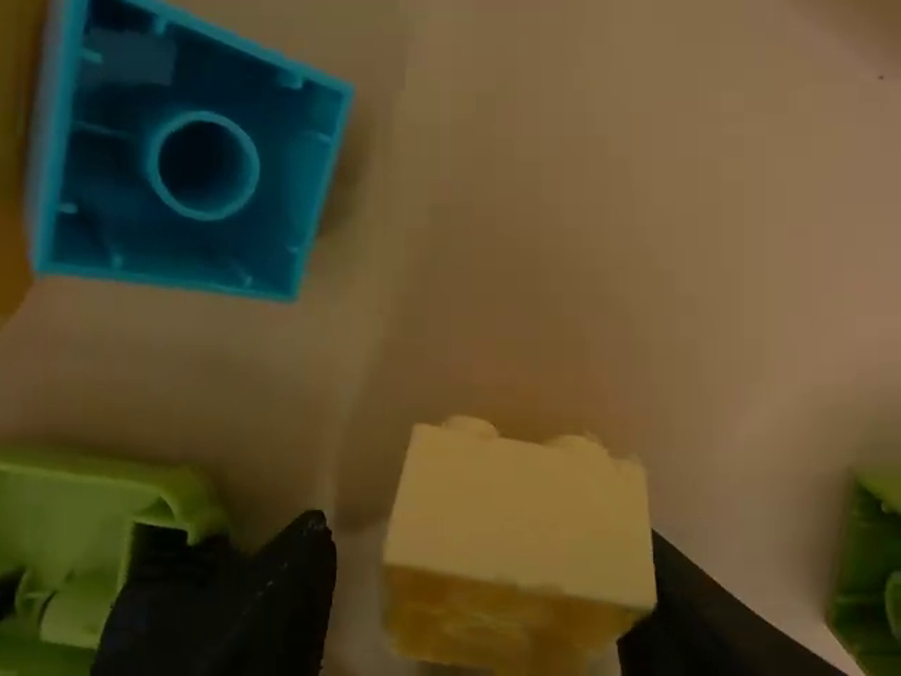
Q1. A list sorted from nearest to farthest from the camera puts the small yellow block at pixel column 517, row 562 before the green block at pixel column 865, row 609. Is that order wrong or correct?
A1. correct

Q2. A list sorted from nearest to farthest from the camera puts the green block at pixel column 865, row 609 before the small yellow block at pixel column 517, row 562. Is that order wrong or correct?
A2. wrong

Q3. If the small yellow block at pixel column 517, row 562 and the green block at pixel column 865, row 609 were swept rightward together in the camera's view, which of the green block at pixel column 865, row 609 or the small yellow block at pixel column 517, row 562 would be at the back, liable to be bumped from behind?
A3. the small yellow block

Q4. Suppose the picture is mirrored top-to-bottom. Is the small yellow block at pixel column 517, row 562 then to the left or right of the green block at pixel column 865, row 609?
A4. left

